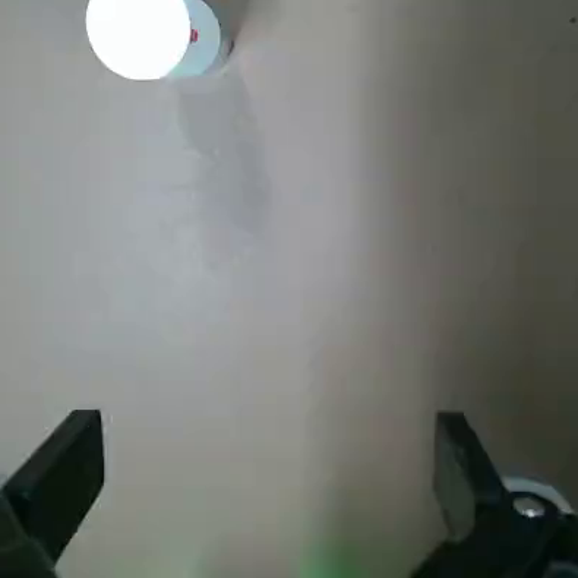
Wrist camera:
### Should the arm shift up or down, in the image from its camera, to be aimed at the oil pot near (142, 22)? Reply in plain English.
To be aimed dead at the oil pot near (142, 22), I should move in my camera view up.

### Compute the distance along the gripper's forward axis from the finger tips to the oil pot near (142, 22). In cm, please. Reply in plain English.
In the gripper's forward direction, the gap from the tips to the oil pot near (142, 22) measures 17.9 centimetres.

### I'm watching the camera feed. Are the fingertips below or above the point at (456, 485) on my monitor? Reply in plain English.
In the photo, the fingertips are above the point at (456, 485).

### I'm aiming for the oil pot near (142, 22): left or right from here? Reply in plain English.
To reach the oil pot near (142, 22), the hand has to go left.

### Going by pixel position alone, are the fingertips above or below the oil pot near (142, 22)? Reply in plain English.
The fingertips appear below the oil pot near (142, 22) in the picture.

